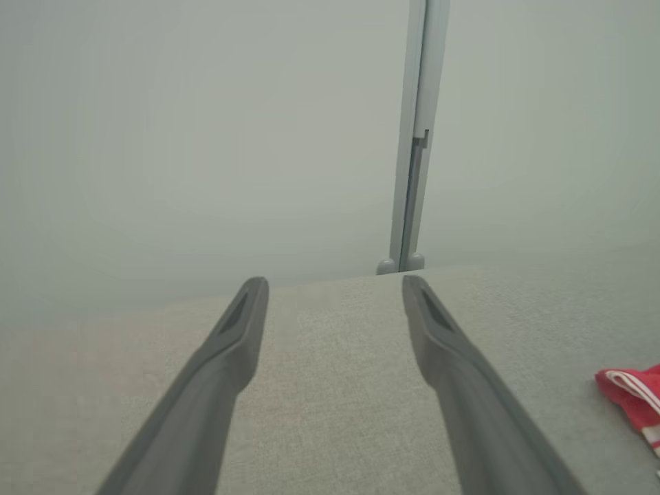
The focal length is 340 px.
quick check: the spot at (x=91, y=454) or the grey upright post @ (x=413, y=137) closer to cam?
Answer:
The spot at (x=91, y=454) is nearer.
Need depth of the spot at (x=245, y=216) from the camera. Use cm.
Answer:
About 60.4 centimeters.
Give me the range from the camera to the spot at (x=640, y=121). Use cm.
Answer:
It's about 75.5 centimeters away.
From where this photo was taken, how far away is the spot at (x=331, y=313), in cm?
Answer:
The depth is 33.3 centimeters.
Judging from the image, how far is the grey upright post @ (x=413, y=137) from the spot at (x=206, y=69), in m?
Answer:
My estimate is 0.377 meters.
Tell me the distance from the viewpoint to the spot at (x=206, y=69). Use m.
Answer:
I'd say 0.509 meters.
